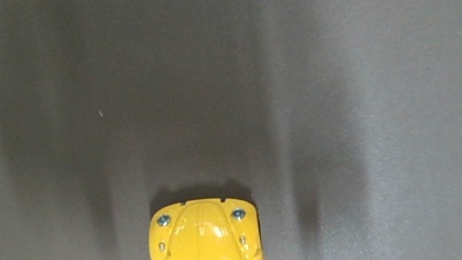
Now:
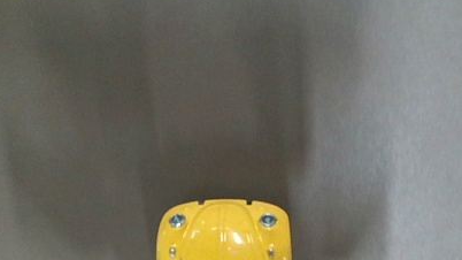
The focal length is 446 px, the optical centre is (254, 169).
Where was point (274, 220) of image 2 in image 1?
moved
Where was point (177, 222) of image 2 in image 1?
moved
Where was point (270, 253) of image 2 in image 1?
moved
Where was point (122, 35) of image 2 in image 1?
out of view
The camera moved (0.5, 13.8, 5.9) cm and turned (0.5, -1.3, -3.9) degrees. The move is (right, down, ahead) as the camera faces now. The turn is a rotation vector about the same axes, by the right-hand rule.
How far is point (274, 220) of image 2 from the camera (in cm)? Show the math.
Match in image 1: it moved, so can't triangulate
Depth ≈ 14.0 cm
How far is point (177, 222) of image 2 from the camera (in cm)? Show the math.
Match in image 1: it moved, so can't triangulate
Depth ≈ 14.2 cm
